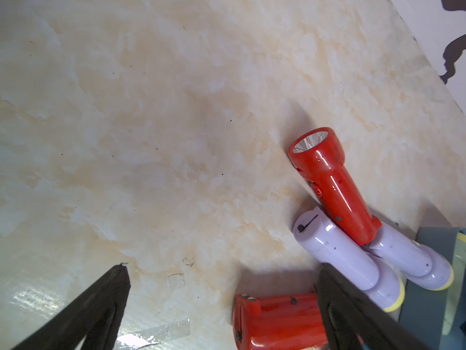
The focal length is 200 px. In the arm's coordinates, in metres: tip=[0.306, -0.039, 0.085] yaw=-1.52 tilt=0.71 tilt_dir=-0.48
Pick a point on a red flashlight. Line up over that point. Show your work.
Red flashlight: at (316, 155)
Spot straight below the gripper: (182, 243)
Offset right in the picture ≈ 0.111 m
Offset up in the picture ≈ 0.069 m
Picture right, in the arm's axes = (cos(yaw), sin(yaw)) = (cos(-1.52), sin(-1.52)) = (0.051, -0.999)
Picture up, in the arm's axes = (-sin(yaw), cos(yaw)) = (0.999, 0.051)
Move = offset right × picture right + offset up × picture up = 0.111 × (0.051, -0.999) + 0.069 × (0.999, 0.051) = (0.075, -0.107) m
Target = tip + move = (0.306, -0.039) + (0.075, -0.107) = (0.381, -0.146) m
Length of the move = √(0.075² + (-0.107)²) = 0.131 m
Lined up before the move (within 0.02 m)? 0.131 ≥ 0.02, so no
